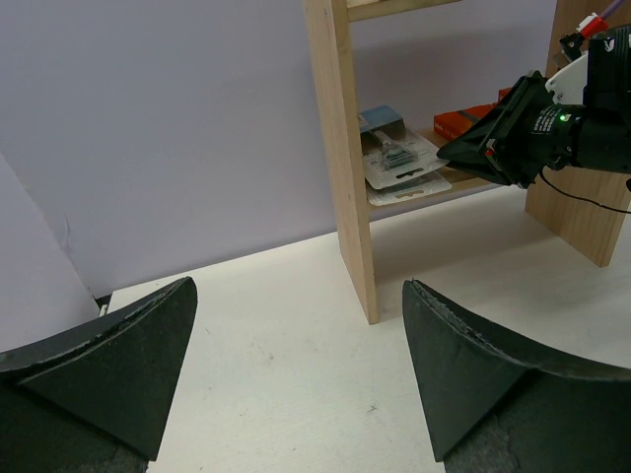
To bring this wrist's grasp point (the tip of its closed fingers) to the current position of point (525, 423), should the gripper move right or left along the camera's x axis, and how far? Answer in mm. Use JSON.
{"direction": "right", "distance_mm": 40}

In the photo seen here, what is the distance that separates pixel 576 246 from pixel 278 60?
59.2cm

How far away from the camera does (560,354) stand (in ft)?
0.261

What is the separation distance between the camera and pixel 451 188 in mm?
485

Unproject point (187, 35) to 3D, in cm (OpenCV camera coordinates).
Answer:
(-19.0, -31.0, 58.1)

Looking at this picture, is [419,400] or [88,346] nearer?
[88,346]

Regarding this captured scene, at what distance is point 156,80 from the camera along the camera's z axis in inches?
23.73

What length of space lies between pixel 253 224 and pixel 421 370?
0.676 m

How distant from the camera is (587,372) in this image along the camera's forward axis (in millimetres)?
62

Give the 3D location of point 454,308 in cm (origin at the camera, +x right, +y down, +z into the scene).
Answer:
(3.9, 1.9, 10.8)

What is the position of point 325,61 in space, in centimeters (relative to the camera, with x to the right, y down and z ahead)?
(1.4, -20.8, 44.7)

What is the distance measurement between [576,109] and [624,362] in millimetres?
336

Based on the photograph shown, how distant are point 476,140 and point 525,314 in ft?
0.953

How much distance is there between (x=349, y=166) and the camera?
0.455 metres

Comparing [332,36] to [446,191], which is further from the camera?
[446,191]

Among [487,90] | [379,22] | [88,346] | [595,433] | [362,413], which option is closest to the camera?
[595,433]

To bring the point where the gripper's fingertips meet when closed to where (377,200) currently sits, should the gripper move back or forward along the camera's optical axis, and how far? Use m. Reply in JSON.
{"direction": "forward", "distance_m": 0.324}

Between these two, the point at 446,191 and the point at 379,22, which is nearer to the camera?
the point at 446,191

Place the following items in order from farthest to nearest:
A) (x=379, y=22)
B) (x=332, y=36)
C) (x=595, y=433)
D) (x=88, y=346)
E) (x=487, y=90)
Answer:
(x=487, y=90), (x=379, y=22), (x=332, y=36), (x=88, y=346), (x=595, y=433)

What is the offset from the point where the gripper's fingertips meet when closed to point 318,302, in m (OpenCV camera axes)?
(0.014, 0.086, 0.507)

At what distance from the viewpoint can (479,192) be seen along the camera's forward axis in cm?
85.6

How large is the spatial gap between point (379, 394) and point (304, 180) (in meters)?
0.417

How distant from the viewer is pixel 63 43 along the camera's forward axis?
55.1cm

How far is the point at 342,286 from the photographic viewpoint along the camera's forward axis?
2.230 ft

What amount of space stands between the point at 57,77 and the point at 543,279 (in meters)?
0.810

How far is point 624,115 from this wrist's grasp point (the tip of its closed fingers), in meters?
0.312

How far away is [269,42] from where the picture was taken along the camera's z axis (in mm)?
611
